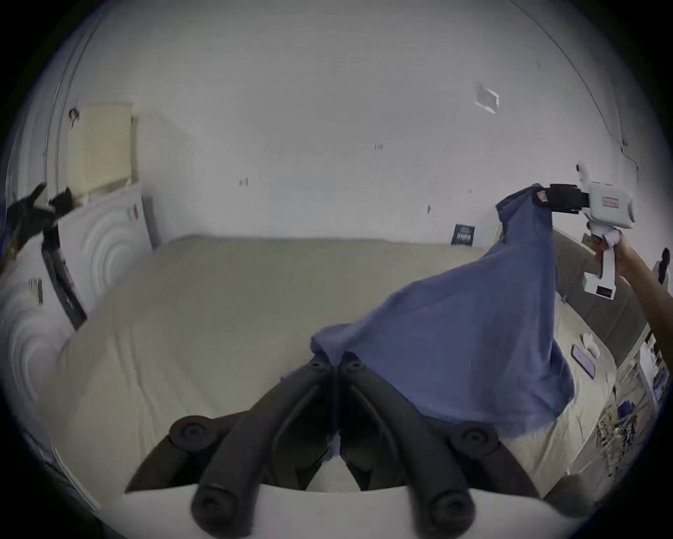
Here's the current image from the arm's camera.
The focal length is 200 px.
The distance between the camera and pixel x=244, y=179 comes out to 84 centimeters.
In camera coordinates, pixel x=297, y=231 has a depth of 99 centimeters.
The z-distance from the camera to pixel x=237, y=241 is 86 centimeters.
